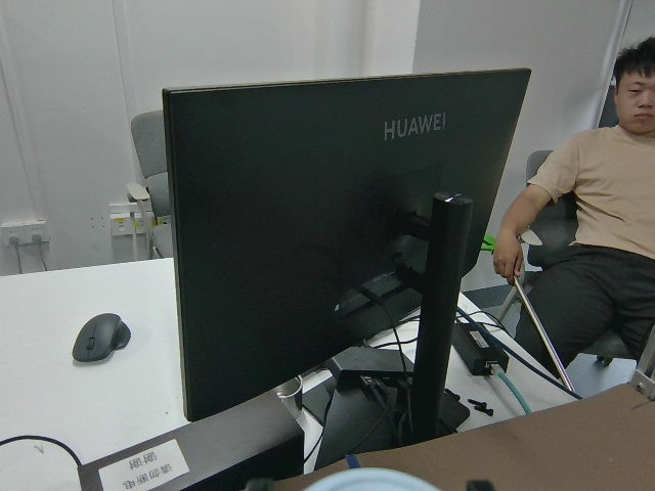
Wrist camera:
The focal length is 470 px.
more distant: the spot at pixel (145, 308) or the spot at pixel (632, 60): The spot at pixel (632, 60).
closest between the spot at pixel (262, 122) and the spot at pixel (32, 170): The spot at pixel (262, 122).
camera-nearest of the spot at pixel (115, 116) and the spot at pixel (54, 273): The spot at pixel (54, 273).
depth reading for the spot at pixel (83, 18): 1.83 metres.
the spot at pixel (262, 122) / the spot at pixel (83, 18) distance: 1.88 metres.
